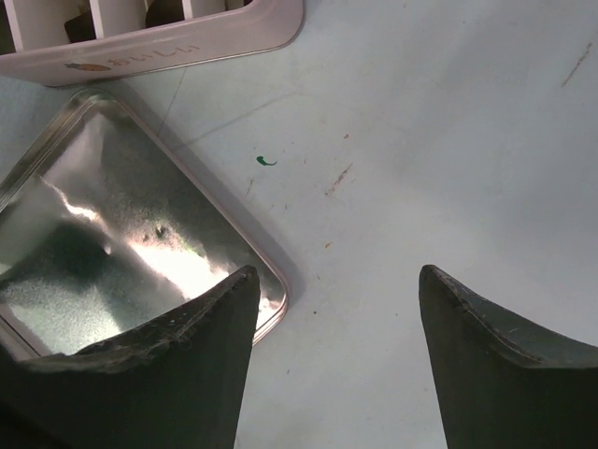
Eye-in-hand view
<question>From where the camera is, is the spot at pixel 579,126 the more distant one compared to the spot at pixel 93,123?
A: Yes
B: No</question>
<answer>B: No</answer>
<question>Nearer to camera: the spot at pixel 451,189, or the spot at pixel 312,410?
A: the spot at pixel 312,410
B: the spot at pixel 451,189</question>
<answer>B: the spot at pixel 451,189</answer>
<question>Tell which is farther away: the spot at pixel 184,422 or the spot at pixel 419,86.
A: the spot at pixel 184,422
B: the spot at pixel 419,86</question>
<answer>B: the spot at pixel 419,86</answer>
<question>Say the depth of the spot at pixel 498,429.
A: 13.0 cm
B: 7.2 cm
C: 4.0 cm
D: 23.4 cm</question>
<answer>B: 7.2 cm</answer>
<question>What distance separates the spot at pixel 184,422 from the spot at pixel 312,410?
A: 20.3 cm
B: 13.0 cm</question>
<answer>A: 20.3 cm</answer>
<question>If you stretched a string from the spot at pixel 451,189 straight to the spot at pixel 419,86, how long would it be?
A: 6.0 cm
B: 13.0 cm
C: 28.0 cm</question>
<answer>A: 6.0 cm</answer>
